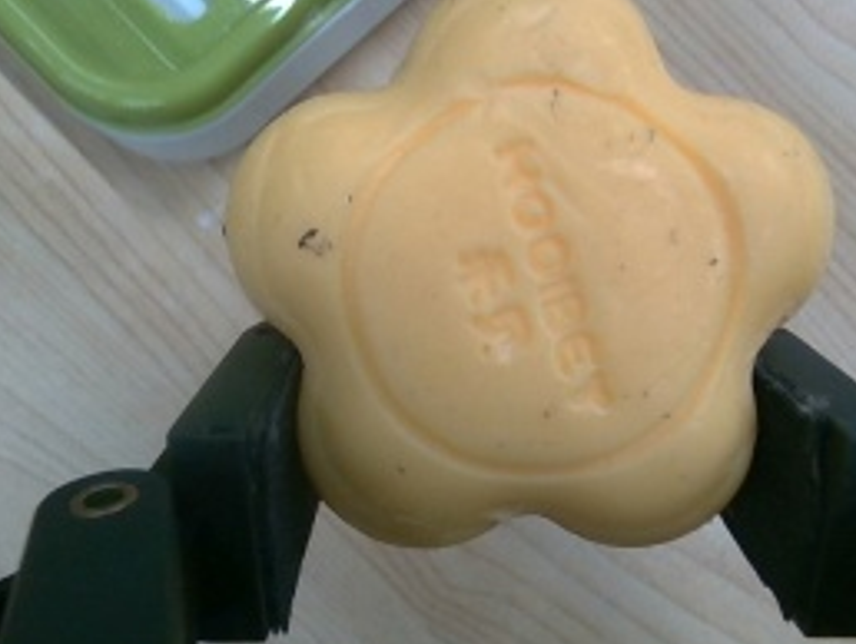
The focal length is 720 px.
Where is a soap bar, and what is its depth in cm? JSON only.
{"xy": [532, 224], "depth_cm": 6.6}
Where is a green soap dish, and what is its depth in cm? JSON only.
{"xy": [174, 34], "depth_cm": 14.3}
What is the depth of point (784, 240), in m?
0.071
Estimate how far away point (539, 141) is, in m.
0.065
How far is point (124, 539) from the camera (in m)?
0.061
